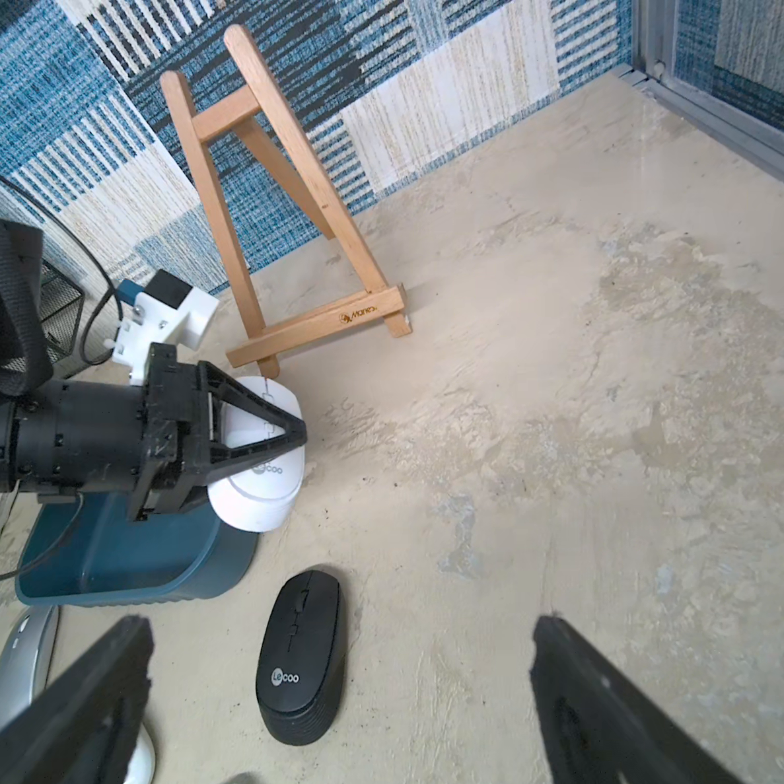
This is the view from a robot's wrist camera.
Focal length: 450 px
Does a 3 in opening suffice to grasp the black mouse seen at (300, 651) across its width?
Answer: yep
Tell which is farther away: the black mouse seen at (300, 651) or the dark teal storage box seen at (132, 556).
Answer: the dark teal storage box
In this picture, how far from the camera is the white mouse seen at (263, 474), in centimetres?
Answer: approximately 29.2 cm
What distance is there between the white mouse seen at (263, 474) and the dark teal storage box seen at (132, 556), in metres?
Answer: approximately 0.252 m
